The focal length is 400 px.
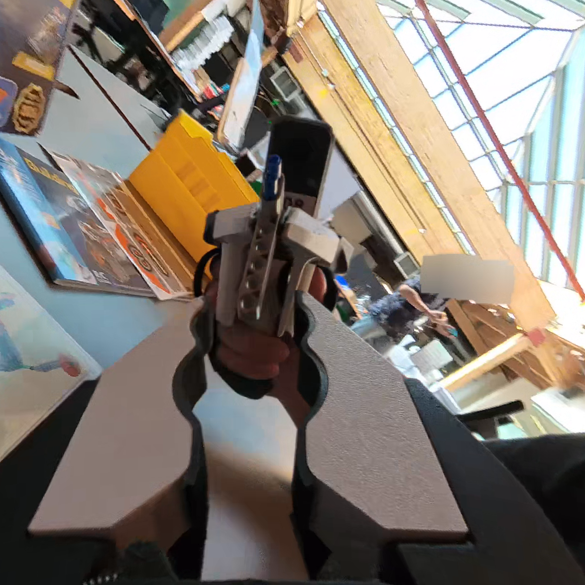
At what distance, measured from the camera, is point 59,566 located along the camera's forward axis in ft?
0.17

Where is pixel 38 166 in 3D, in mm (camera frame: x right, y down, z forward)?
(-196, -93, 299)

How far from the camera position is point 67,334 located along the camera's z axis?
8.18 inches

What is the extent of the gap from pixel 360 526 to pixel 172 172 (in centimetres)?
48.4

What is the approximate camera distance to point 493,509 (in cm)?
6.6

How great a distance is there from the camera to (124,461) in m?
0.07

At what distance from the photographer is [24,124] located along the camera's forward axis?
0.26 m

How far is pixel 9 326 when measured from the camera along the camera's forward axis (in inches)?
6.87

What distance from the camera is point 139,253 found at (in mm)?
361

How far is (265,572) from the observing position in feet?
0.73

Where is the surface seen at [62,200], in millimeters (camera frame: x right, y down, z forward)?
(-177, -67, 298)

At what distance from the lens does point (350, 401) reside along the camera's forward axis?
87mm

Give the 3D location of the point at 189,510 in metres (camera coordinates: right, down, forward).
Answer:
(-0.019, 0.040, 0.068)
